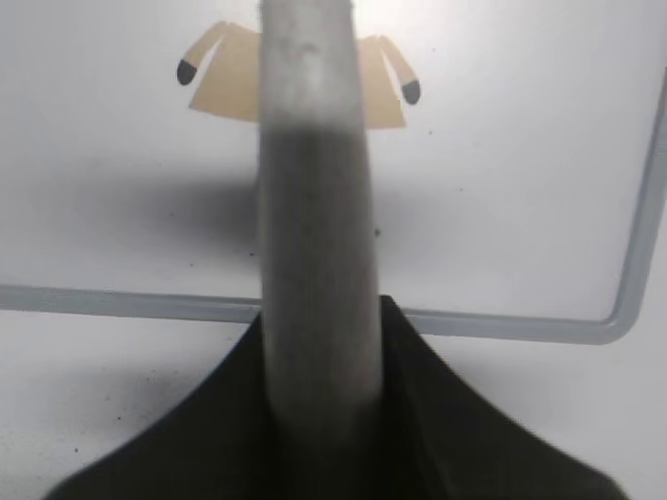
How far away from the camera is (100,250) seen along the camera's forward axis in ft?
0.52

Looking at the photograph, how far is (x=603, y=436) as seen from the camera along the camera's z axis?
179 millimetres

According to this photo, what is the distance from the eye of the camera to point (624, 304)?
16.4 centimetres

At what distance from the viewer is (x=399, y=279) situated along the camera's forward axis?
161 mm

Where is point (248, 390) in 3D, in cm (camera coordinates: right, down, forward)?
(-1.4, 2.5, 8.0)

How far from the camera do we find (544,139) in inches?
5.94

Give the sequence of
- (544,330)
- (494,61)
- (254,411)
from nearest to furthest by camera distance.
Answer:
(254,411) < (494,61) < (544,330)

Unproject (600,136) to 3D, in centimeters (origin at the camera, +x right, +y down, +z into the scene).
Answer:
(7.8, -2.7, 15.1)

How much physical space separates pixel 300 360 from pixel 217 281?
91 mm

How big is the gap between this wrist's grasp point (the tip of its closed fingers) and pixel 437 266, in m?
0.05

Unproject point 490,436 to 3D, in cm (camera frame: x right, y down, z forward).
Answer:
(2.0, 2.7, 6.7)

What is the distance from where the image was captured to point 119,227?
0.513 feet

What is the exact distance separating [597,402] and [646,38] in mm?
117

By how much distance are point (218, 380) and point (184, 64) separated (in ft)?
0.32

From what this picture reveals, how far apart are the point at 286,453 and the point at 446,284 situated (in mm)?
95

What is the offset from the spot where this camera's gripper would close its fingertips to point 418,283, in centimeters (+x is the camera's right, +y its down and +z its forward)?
(2.7, -0.9, 4.0)

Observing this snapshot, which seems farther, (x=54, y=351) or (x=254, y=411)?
(x=54, y=351)

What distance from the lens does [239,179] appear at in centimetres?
15.3

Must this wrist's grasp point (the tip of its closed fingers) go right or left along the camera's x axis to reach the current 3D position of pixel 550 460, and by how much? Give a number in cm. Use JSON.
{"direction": "right", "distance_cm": 2.7}

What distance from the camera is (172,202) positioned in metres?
0.15

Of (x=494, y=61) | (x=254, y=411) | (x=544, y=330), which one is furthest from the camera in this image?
(x=544, y=330)

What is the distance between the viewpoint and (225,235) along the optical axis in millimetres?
157

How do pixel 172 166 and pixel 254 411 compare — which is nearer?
pixel 254 411

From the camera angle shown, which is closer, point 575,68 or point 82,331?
point 575,68

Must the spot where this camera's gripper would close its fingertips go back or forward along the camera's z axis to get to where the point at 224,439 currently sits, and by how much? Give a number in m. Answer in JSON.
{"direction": "back", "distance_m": 0.054}

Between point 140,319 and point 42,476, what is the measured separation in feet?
0.24

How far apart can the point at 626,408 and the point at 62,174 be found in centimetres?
19.8
